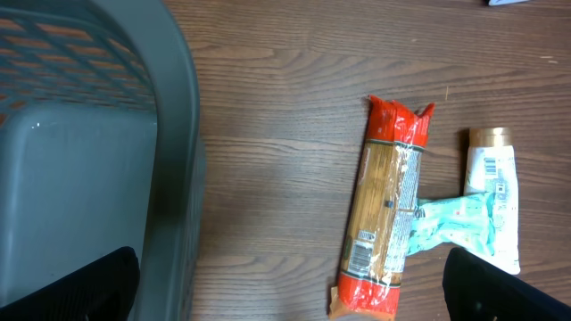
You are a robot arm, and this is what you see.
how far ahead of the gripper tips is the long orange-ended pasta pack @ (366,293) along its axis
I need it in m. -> 0.191 metres more.
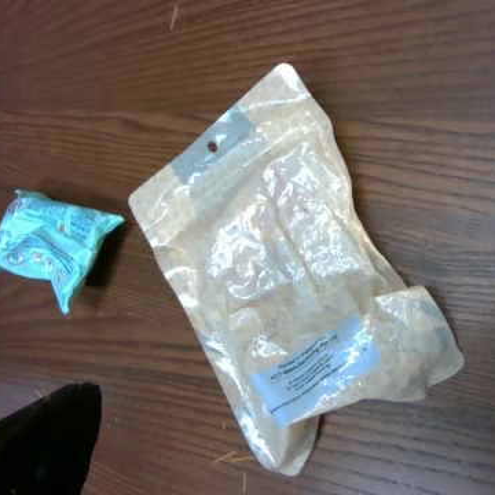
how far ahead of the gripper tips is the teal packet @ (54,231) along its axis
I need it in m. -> 0.256 metres more.
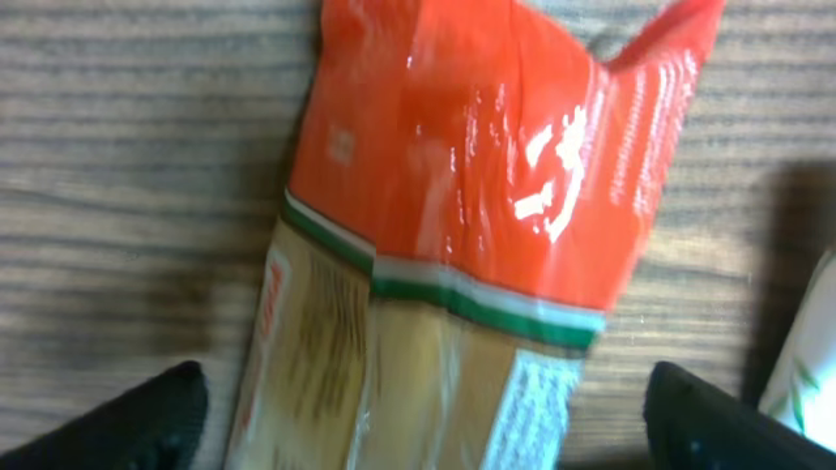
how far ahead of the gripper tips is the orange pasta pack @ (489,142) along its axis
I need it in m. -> 0.006 metres more.
